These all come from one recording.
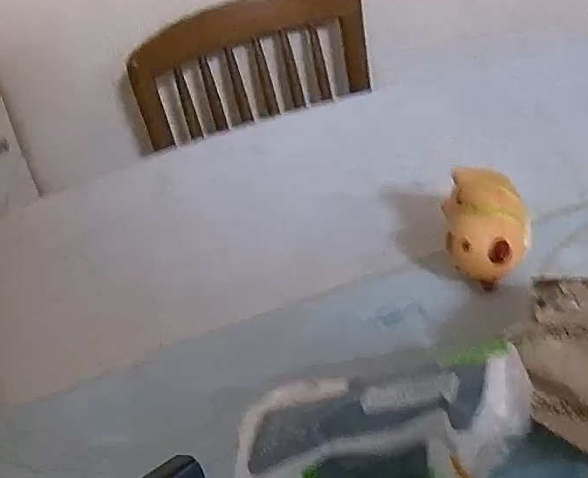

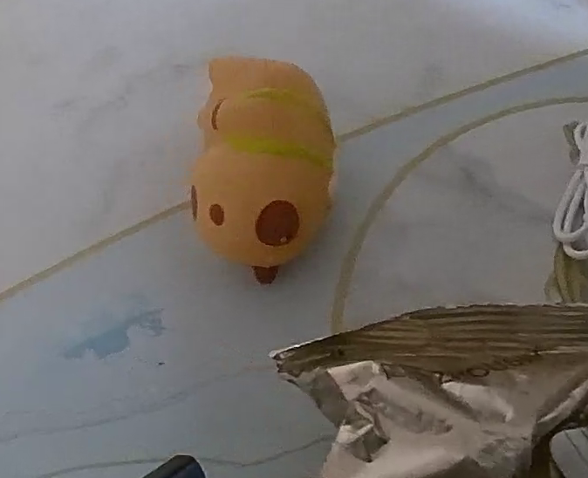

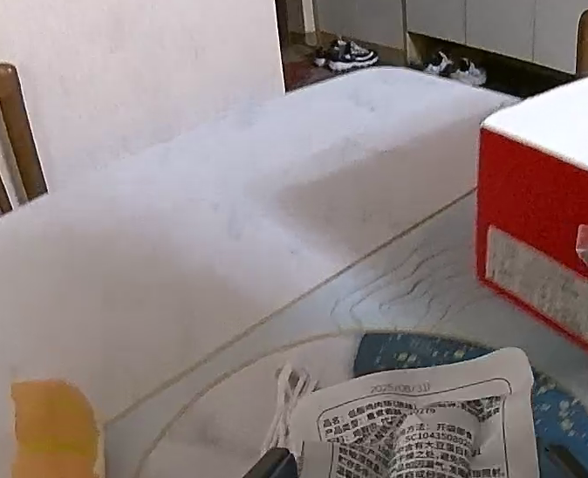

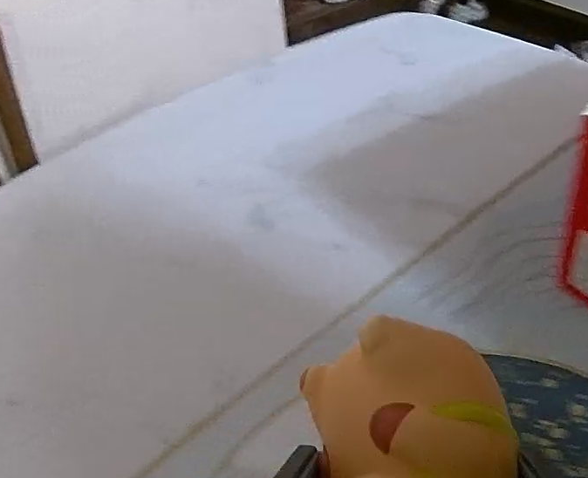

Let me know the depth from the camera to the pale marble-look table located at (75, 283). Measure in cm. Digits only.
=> 33.6
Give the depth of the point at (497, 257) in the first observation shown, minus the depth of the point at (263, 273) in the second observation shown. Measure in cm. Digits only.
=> 9.9
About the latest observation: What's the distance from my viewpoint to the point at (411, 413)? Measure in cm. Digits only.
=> 11.2
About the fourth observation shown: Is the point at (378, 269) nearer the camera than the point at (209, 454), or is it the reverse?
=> point at (209, 454)
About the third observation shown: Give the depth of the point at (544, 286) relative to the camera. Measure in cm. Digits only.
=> 27.3
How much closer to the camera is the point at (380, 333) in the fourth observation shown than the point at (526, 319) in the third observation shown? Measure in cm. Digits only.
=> 16.4
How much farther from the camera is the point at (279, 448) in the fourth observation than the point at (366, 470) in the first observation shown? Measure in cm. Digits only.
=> 5.4
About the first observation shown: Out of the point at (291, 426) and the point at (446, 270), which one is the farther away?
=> point at (446, 270)
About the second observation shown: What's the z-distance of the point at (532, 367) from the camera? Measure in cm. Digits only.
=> 11.7
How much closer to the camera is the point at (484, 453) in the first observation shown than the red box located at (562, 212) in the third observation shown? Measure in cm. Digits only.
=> 7.4
